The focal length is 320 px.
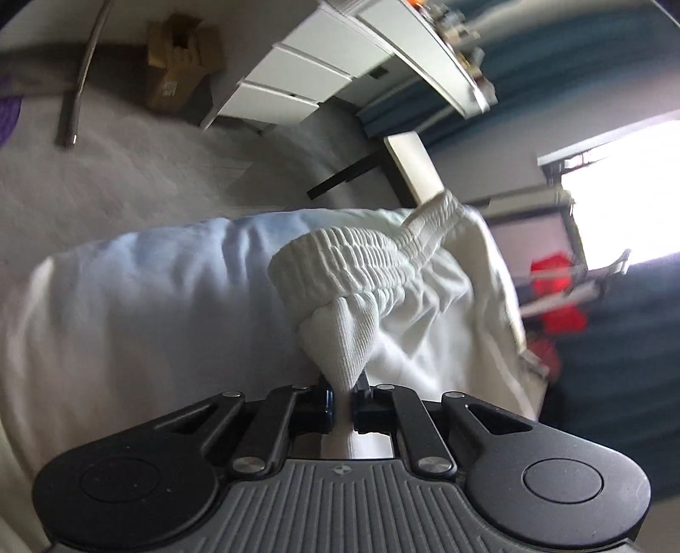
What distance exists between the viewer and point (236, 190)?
1010 millimetres

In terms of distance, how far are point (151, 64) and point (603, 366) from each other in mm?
2383

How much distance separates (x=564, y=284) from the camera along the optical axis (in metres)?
1.06

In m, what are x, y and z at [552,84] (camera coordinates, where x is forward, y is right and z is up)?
(1.120, 1.121, 1.129)

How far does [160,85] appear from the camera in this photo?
702mm

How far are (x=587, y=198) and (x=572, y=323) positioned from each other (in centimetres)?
80.7

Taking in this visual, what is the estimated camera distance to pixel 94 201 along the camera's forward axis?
0.64 m

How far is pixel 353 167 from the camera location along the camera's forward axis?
1.14 metres

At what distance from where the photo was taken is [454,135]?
1.53 meters

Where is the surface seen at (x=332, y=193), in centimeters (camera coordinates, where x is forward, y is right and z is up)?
(136.2, -4.3, 45.7)

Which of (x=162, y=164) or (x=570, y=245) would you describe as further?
(x=570, y=245)

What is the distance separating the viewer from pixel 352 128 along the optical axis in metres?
1.67

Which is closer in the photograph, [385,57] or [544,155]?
[385,57]

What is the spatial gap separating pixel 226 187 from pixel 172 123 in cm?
31.8

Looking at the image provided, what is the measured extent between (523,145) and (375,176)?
0.88 meters

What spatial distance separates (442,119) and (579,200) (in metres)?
0.92

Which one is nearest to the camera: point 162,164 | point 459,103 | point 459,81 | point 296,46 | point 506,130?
point 296,46

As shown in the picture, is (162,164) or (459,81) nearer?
(162,164)

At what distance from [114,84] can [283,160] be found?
0.77m

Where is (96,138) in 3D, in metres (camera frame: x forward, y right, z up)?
(0.645, -0.733, 0.471)

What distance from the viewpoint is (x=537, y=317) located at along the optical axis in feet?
4.73

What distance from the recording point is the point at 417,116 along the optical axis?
1.55m

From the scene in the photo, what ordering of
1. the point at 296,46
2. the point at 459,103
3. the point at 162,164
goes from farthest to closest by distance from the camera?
the point at 459,103 → the point at 162,164 → the point at 296,46
